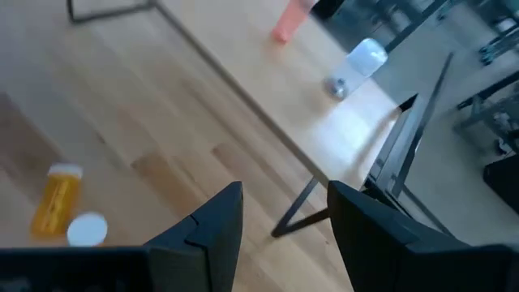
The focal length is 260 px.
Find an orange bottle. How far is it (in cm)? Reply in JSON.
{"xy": [53, 216], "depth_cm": 24.4}
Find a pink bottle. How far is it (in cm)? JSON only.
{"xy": [290, 23], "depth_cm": 28.7}
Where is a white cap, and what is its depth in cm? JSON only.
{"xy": [87, 231], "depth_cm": 20.6}
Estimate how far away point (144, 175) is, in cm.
30.6
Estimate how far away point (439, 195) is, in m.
2.190
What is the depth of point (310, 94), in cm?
28.3
